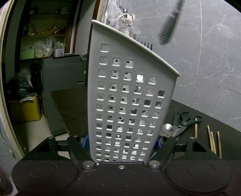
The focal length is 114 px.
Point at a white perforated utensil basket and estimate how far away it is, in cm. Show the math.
Pixel: (129, 96)
Endpoints: (87, 90), (172, 96)
Span in pixels = √((172 − 87)² + (96 − 90)²) = 85 px
Physical span ≈ 6.9 cm
Depth = focal length × physical span ÷ span in pixels = 114 × 6.9 ÷ 85 = 9.3 cm
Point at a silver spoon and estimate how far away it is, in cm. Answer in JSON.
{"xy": [167, 129], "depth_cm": 24.3}
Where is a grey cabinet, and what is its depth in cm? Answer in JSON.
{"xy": [62, 73], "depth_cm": 94.5}
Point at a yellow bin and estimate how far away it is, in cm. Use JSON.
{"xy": [25, 111], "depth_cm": 111.6}
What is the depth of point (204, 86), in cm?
38.6
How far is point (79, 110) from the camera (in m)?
0.299
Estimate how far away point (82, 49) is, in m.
1.354
